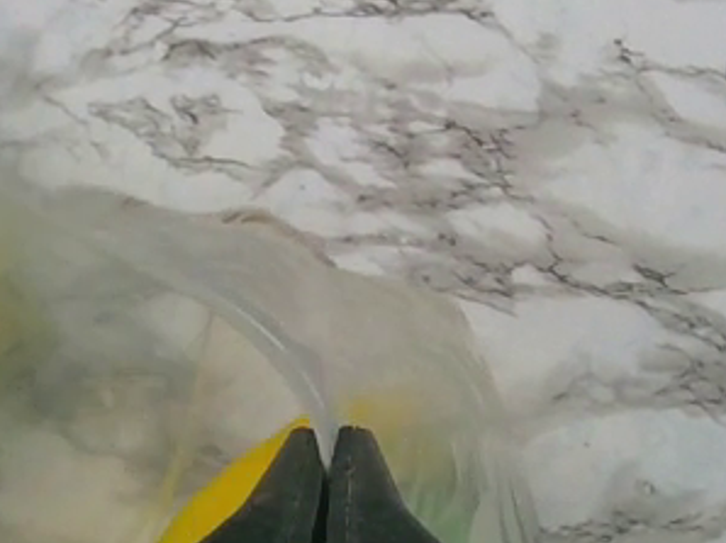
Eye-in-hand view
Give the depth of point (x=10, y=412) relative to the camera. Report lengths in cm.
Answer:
Roughly 41.8 centimeters.
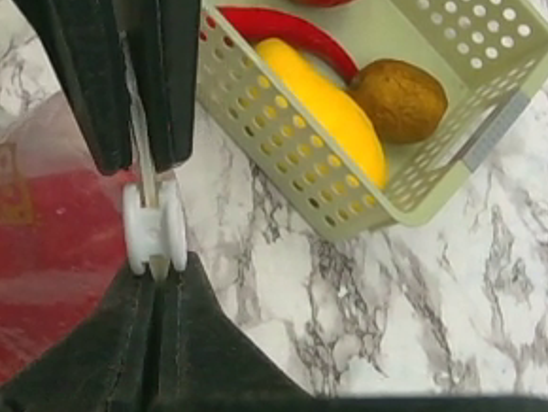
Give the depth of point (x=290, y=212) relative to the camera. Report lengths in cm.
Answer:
Roughly 47.9 centimeters.
